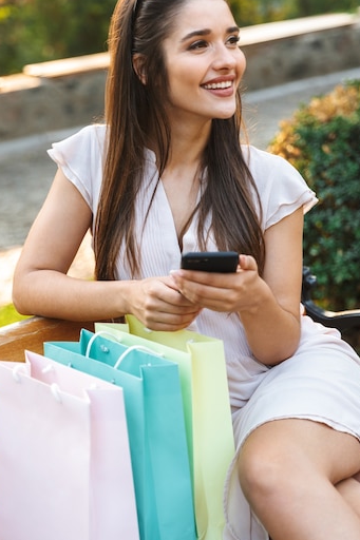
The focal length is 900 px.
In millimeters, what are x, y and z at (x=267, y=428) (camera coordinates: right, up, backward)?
(204, -370, -2099)

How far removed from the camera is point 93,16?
1776 centimetres

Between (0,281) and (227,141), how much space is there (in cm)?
354

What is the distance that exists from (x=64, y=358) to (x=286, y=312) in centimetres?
59

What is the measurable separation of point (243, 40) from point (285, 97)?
82 centimetres

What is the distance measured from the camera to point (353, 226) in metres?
4.29

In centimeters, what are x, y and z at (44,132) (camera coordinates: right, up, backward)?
(-135, 137, -901)

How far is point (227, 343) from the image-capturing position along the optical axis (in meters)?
2.41

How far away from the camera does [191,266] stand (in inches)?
75.2

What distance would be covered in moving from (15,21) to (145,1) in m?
16.8

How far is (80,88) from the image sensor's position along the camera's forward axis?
29.6ft

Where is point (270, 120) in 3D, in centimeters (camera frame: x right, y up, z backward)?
(94, 155, -937)

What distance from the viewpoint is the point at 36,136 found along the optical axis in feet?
29.5

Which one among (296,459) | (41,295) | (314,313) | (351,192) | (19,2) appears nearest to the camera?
(296,459)

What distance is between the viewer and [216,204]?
2.42 metres

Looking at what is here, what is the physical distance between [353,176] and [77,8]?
47.4 ft

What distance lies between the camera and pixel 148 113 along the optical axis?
2534 mm

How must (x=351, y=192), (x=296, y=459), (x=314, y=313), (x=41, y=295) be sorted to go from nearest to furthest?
1. (x=296, y=459)
2. (x=41, y=295)
3. (x=314, y=313)
4. (x=351, y=192)

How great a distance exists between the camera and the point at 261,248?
2.39 m

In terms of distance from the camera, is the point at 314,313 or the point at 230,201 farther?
the point at 314,313

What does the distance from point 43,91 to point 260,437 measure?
7.20 meters

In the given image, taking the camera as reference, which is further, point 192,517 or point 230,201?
point 230,201
